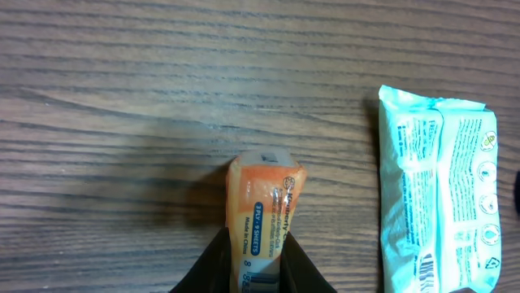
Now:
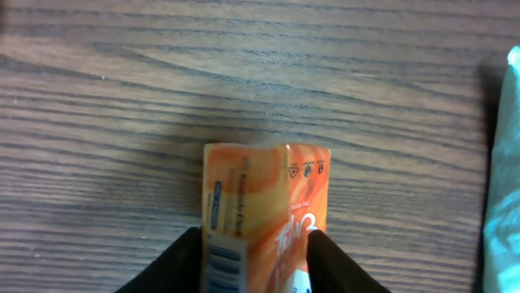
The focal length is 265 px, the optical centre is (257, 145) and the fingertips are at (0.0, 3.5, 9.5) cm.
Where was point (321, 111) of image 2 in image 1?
[231, 144]
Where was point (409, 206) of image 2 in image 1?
[317, 224]
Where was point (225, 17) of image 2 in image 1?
[133, 60]
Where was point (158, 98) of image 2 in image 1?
[64, 138]
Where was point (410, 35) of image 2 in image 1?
[306, 74]
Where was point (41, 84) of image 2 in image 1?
out of view
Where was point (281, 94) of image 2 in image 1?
[191, 129]
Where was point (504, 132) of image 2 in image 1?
[384, 154]
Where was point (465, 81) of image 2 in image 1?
[354, 112]
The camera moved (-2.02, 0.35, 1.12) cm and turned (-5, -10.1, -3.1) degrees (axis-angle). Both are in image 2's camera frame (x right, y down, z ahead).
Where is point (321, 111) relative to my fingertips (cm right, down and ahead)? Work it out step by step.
Same point in image 1: (231, 144)
Lens distortion: small
Corrected for the turn = (231, 144) rotated by (5, 10.1, 3.1) degrees = (279, 121)
Disparity in x = 279 - 321 = -42 px
Pixels from centre = 279 - 257 = 22 px
Depth = (focal length * move right - pixels from centre * move ahead) / disparity = (265 * (-2.02) - 22 * 1.12) / (-42) = (-535.3 - 24.64) / (-42) = -559.94 / (-42) = 13.3 cm
Right of the camera = (x - centre x) * depth / focal length = (321 - 257) * 13.3 / 265 = 3.2 cm
Down from the camera = (y - centre y) * depth / focal length = (111 - 145) * 13.3 / 265 = -1.7 cm
From the fingertips = (right, down, depth) - fingertips = (3.2, -1.7, 13.3) - (0.0, 3.5, 9.5) = (3.2, -5.2, 3.8) cm
Would closing now pinch that exact spot? no
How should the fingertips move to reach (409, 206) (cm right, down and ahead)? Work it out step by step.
Same point in image 1: (317, 224)
Lens distortion: small
Corrected for the turn = (317, 224) rotated by (5, 10.1, 3.1) degrees = (363, 208)
Disparity in x = 363 - 409 = -46 px
Pixels from centre = 363 - 257 = 106 px
Depth = (focal length * move right - pixels from centre * move ahead) / disparity = (265 * (-2.02) - 106 * 1.12) / (-46) = (-535.3 - 118.72) / (-46) = -654.02 / (-46) = 14.2 cm
Right of the camera = (x - centre x) * depth / focal length = (409 - 257) * 14.2 / 265 = 8.1 cm
Down from the camera = (y - centre y) * depth / focal length = (206 - 145) * 14.2 / 265 = 3.3 cm
From the fingertips = (right, down, depth) - fingertips = (8.1, 3.3, 14.2) - (0.0, 3.5, 9.5) = (8.1, -0.2, 4.7) cm
Would closing now pinch that exact spot? no
